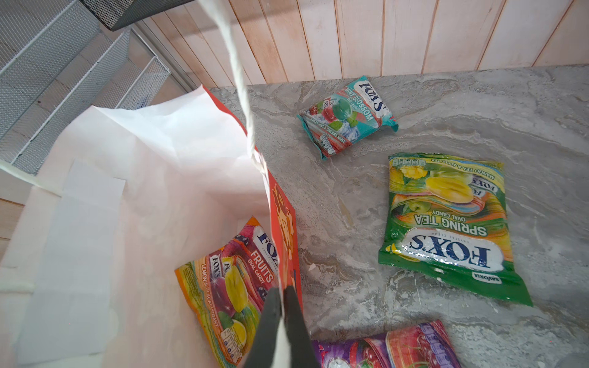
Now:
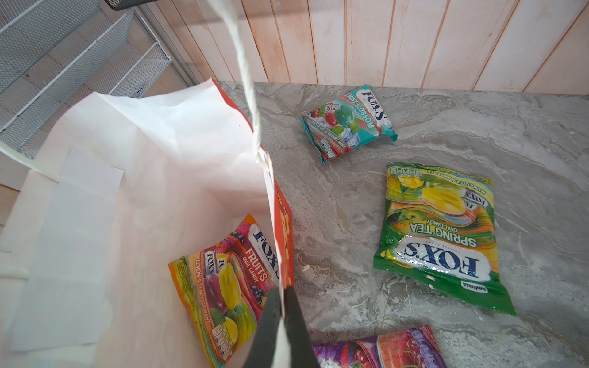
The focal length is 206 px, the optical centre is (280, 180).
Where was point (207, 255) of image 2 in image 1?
[212, 259]
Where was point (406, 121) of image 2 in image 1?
[407, 109]
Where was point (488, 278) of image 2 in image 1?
[500, 268]
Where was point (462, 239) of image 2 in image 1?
[471, 228]
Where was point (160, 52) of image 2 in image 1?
[159, 66]
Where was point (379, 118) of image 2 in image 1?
[378, 109]
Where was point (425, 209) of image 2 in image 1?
[430, 200]
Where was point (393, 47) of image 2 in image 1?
[388, 34]
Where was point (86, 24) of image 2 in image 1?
[88, 47]
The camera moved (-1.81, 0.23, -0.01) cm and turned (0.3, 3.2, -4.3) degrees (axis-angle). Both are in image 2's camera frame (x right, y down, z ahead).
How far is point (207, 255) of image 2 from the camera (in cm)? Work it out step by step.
Same point in image 1: (212, 259)
Lens distortion: small
Without the rotation = (212, 259) rotated by (-0.3, -3.2, 4.3) degrees = (193, 256)
Shift in x = 193 - 207 = -14 px
Pixels from centre = 193 - 280 = -87 px
Depth = (focal length * move right - pixels from centre * move ahead) / shift = (206 * (-1.81) - (-87) * (-0.01)) / (-14) = (-372.86 - 0.87) / (-14) = -373.73 / (-14) = 26.7 cm
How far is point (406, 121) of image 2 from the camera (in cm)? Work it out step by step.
Same point in image 1: (407, 109)
Lens distortion: small
Without the rotation = (407, 109) rotated by (-0.3, -3.2, 4.3) degrees = (396, 121)
Shift in x = 396 - 406 = -10 px
Pixels from centre = 396 - 280 = 116 px
Depth = (focal length * move right - pixels from centre * move ahead) / shift = (206 * (-1.81) - 116 * (-0.01)) / (-10) = (-372.86 - (-1.16)) / (-10) = -371.7 / (-10) = 37.2 cm
